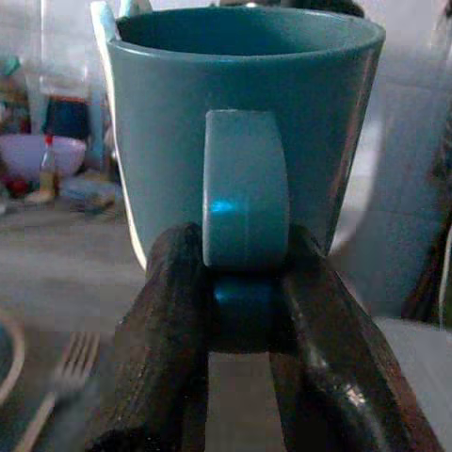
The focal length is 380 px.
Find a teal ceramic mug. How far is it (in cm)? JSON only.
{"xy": [239, 103], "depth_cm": 8.8}
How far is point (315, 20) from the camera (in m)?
0.141
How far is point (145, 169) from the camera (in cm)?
11.0
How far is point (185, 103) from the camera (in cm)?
9.0
